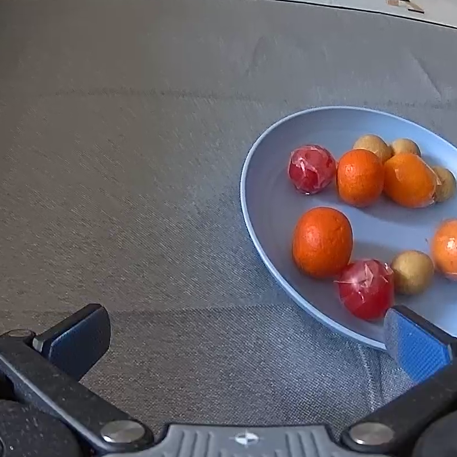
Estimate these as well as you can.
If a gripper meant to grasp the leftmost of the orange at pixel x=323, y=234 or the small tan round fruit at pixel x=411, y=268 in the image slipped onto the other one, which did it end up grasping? The small tan round fruit
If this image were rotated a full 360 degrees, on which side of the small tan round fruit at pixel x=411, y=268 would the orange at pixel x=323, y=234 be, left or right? Left
